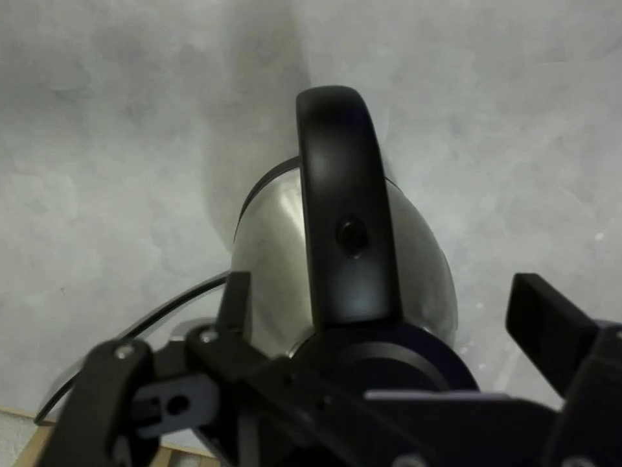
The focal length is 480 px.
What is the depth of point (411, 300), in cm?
23.2
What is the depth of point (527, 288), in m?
0.149
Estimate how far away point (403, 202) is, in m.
0.315
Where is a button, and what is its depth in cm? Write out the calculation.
Position in the image: (352, 237)
Opposite edges: (342, 223), (365, 248)
Size in the image = √((365 - 342)² + (248 - 223)²) = 34 px
Physical size ≈ 1.4 cm
Depth = focal length × physical size / size in the image = 480 × 1.4 / 34 = 19.8 cm
